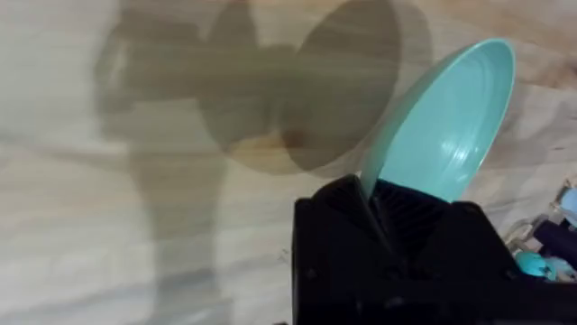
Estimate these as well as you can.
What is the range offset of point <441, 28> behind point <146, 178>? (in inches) ~2.2 inches
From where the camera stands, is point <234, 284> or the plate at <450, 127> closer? the plate at <450, 127>
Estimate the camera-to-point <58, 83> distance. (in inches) ~7.8 inches
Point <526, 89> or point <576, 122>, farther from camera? point <576, 122>
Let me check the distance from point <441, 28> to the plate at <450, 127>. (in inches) ~5.2 inches
